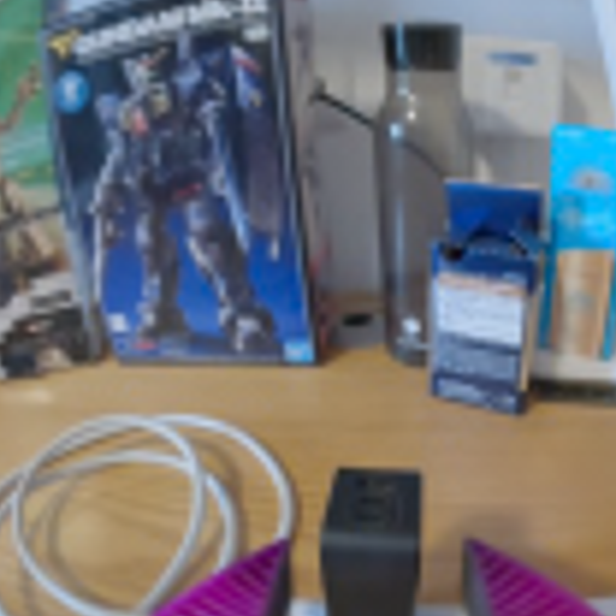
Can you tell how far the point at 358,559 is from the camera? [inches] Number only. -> 5.5
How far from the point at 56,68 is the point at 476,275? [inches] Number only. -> 13.2
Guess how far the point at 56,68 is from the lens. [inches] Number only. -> 12.8
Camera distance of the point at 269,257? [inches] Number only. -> 14.6
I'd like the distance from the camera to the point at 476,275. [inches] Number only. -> 11.7
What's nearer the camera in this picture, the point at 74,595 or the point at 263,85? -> point at 74,595
